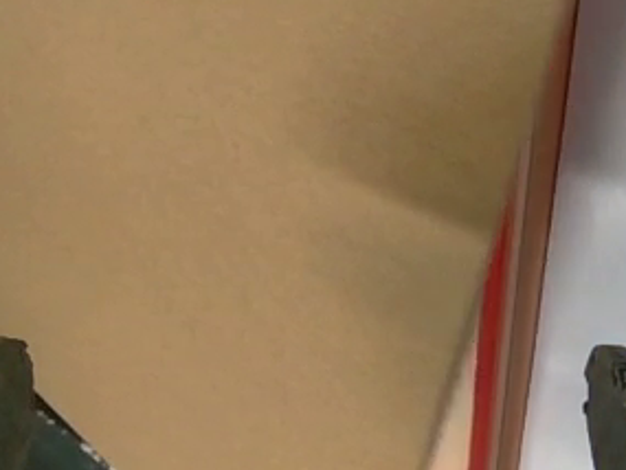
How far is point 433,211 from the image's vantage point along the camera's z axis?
0.17 m

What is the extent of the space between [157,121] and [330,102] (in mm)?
57

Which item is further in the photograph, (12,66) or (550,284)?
(12,66)

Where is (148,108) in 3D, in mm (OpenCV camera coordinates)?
(-37, -28, 214)

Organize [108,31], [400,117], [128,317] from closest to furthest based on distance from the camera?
[400,117], [108,31], [128,317]

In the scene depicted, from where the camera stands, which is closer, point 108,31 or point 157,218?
point 108,31

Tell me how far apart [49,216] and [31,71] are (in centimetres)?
5.0

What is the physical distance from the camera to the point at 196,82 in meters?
0.20

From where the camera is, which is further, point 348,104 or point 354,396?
point 354,396

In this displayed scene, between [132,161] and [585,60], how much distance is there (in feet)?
0.39

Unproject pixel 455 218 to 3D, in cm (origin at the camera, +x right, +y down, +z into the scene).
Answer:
(2.5, -0.3, 16.4)

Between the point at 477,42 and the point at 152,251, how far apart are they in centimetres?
12.5

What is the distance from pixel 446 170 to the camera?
0.16 m

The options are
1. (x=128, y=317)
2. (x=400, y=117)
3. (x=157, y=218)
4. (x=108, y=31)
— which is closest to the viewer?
(x=400, y=117)

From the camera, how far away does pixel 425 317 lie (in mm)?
182

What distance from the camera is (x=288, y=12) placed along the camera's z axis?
169mm

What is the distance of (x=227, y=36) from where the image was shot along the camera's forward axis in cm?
18.3

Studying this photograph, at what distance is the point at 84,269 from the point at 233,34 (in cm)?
12.0

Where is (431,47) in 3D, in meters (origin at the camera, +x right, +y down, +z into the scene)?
(0.019, -0.030, 0.151)

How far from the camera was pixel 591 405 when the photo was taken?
0.14 metres

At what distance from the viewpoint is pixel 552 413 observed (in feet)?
0.62

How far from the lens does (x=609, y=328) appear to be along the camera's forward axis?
6.72 inches
